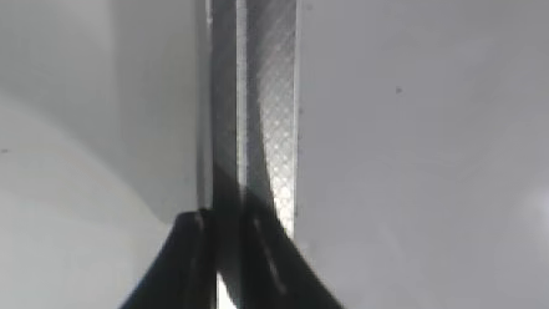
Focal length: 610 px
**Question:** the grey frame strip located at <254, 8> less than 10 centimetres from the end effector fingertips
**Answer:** yes

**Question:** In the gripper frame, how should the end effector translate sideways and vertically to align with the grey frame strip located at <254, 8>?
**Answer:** 0.4 centimetres right, 5.0 centimetres up

